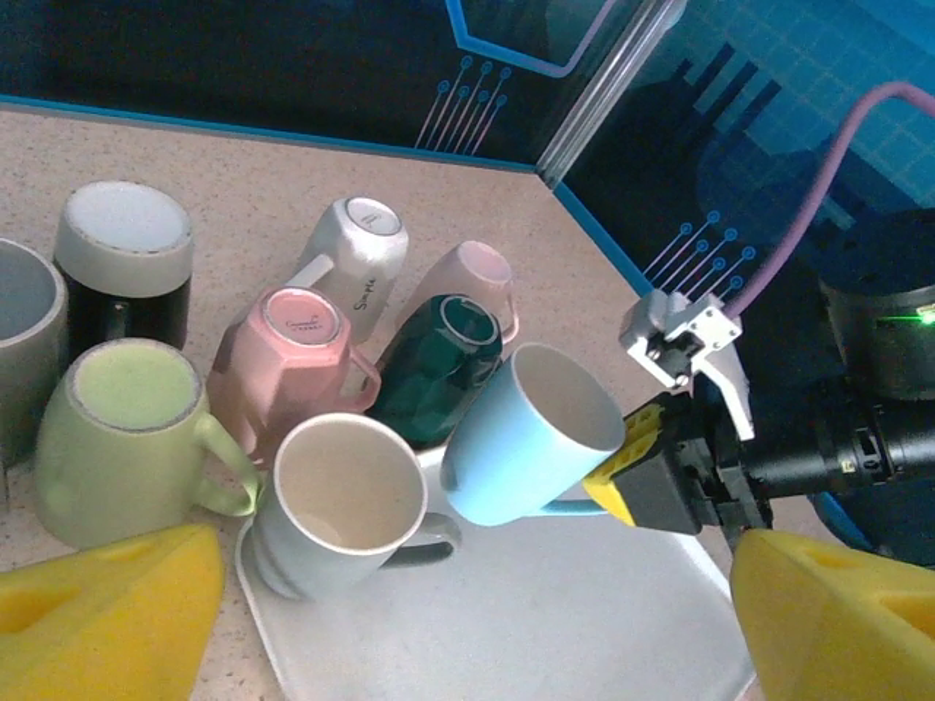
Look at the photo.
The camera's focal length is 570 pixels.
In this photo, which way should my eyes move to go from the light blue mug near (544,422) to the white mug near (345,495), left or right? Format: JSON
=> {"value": "left"}
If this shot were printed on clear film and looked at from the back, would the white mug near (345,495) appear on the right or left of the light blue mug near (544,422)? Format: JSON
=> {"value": "right"}
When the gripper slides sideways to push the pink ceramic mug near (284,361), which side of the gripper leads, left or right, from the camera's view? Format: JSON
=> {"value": "left"}
